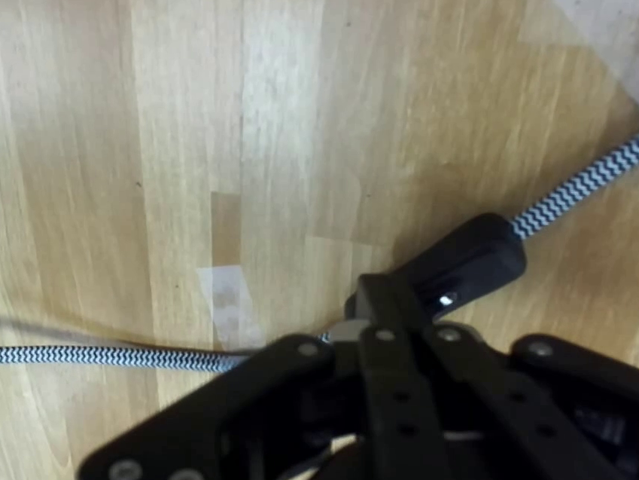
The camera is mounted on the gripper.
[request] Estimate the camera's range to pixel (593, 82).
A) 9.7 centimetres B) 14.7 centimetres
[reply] B
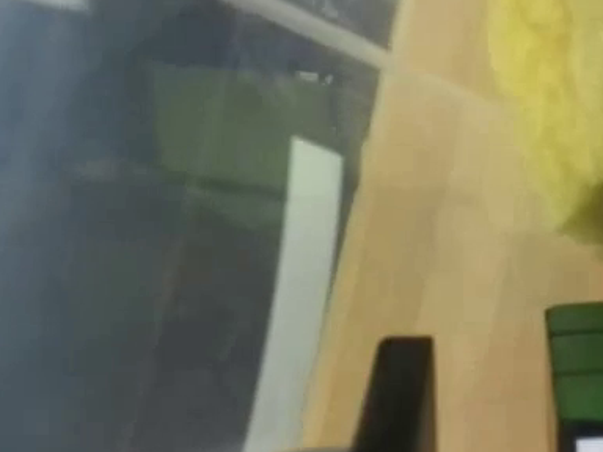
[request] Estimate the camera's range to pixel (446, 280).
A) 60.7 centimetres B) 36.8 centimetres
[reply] B
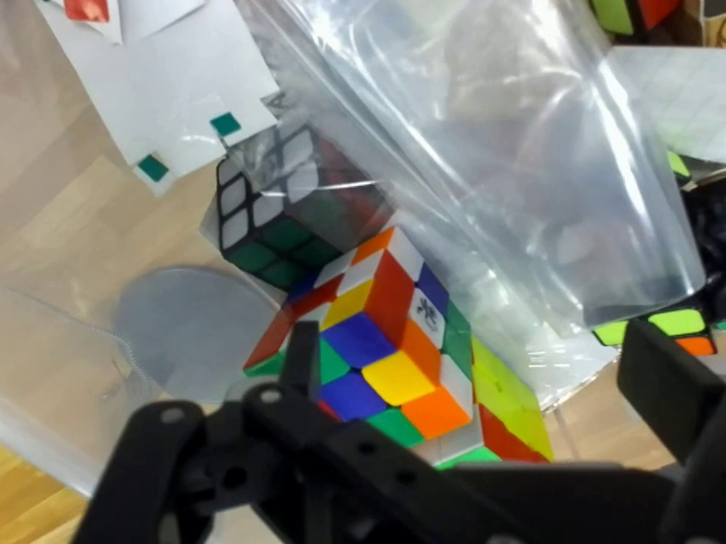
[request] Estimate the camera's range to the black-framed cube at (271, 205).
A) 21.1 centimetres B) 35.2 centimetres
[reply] A
